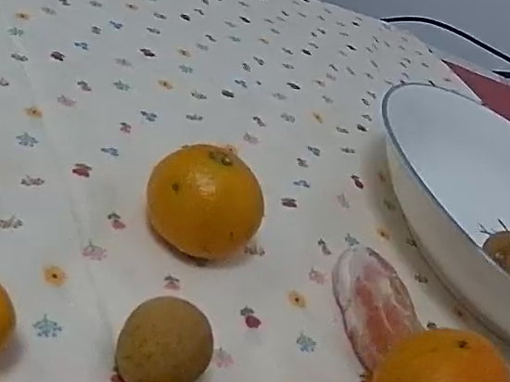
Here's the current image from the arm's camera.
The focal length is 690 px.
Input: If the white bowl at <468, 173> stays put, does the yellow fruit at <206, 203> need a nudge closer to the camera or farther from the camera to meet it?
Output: farther
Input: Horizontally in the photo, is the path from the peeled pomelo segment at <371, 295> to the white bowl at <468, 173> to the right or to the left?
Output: right
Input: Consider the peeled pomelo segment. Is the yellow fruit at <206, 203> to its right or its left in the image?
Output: left
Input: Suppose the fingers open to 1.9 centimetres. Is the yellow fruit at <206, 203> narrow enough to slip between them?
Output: no
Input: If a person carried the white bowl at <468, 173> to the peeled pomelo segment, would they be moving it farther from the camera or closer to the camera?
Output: closer
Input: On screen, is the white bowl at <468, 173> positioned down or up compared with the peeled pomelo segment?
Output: up
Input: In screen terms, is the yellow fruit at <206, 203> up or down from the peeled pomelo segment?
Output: up
